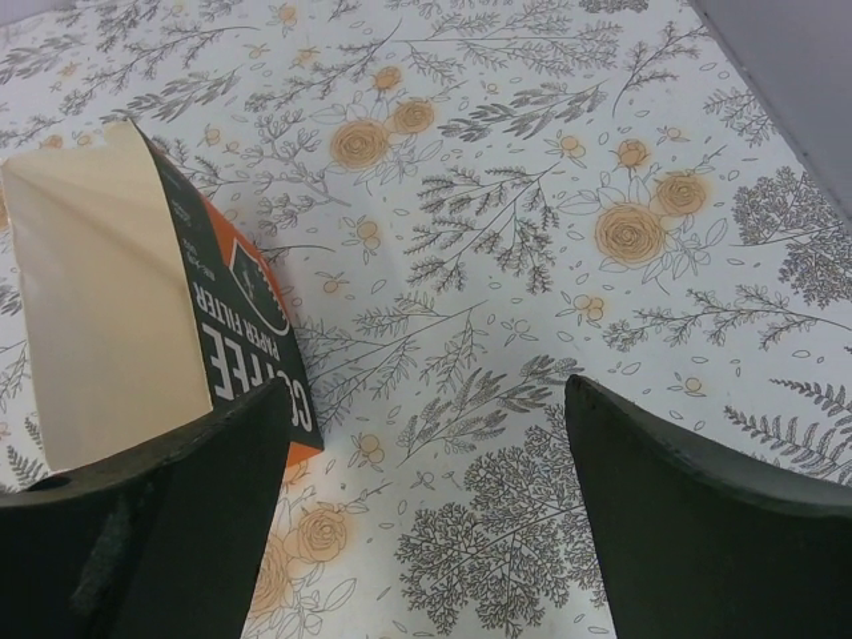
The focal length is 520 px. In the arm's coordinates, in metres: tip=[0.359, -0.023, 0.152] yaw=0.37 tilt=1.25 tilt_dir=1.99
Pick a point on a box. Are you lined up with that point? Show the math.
Box: pixel (157, 320)
Spot straight below the gripper: (465, 457)
Error right in the picture ≈ -0.093 m
Error up in the picture ≈ 0.031 m
Picture right, in the arm's axes = (cos(yaw), sin(yaw)) = (cos(0.37), sin(0.37)) = (0.932, 0.362)
Picture up, in the arm's axes = (-sin(yaw), cos(yaw)) = (-0.362, 0.932)
Move = error right × picture right + error up × picture up = -0.093 × (0.932, 0.362) + 0.031 × (-0.362, 0.932) = (-0.098, -0.005) m
New position = tip + move = (0.359, -0.023) + (-0.098, -0.005) = (0.261, -0.028) m
Length of the move = √((-0.098)² + (-0.005)²) = 0.098 m
Lined up (within 0.02 m)? 0.098 ≥ 0.02, so no
